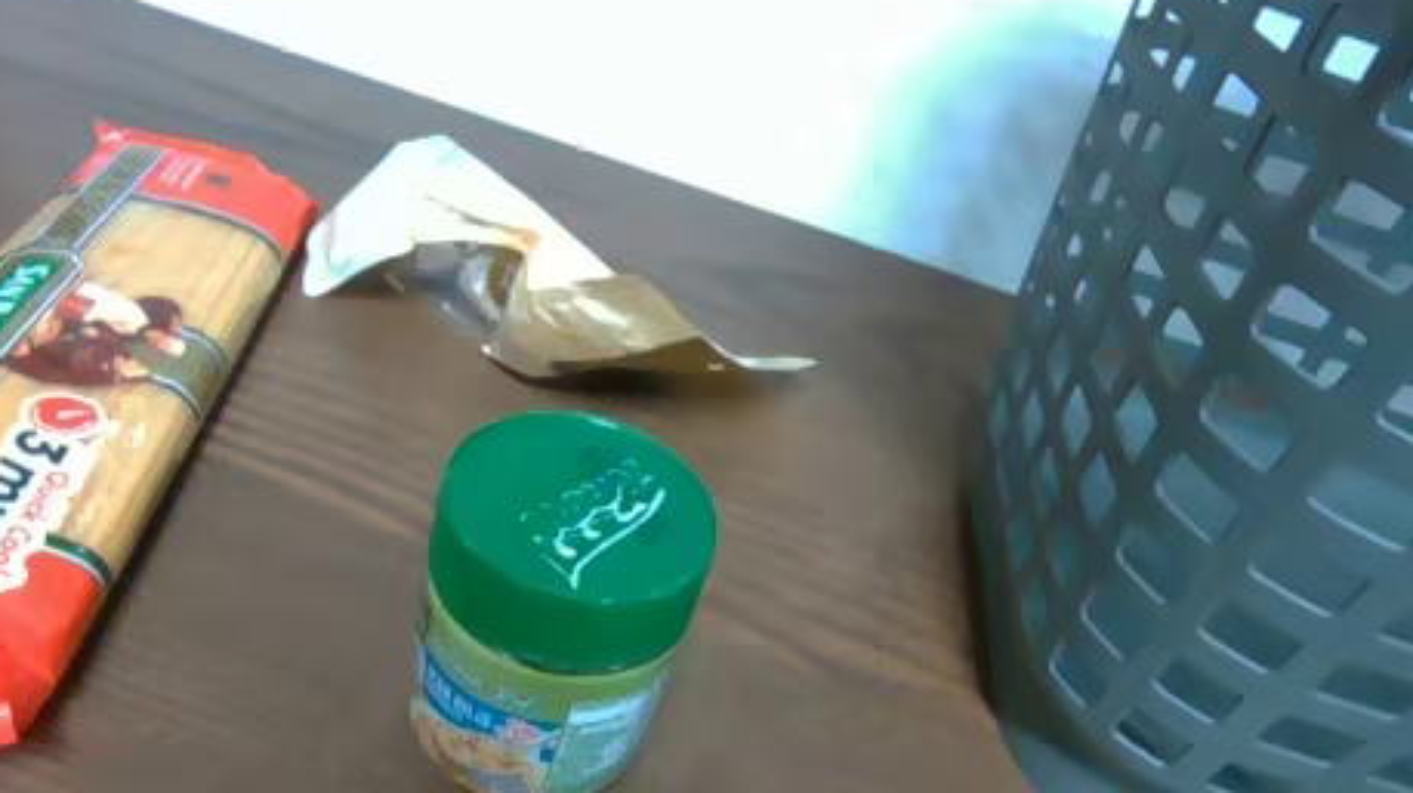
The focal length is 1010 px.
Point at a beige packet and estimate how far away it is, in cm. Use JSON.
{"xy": [433, 226], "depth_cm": 40.6}
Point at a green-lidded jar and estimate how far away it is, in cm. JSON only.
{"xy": [575, 513], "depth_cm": 22.8}
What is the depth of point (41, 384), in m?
0.29
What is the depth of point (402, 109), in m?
0.58
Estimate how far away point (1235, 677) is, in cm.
25.1
